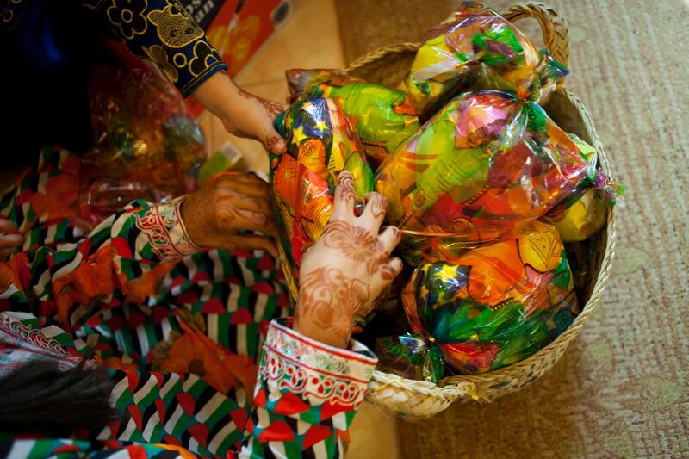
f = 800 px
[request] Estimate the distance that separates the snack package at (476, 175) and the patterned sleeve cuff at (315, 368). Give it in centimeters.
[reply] ~24.0 centimeters
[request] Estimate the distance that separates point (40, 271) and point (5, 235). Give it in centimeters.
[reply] ~6.3 centimeters
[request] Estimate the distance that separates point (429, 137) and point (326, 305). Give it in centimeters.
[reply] ~20.8 centimeters
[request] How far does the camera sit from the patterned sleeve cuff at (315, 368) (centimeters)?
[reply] ~69.1 centimeters
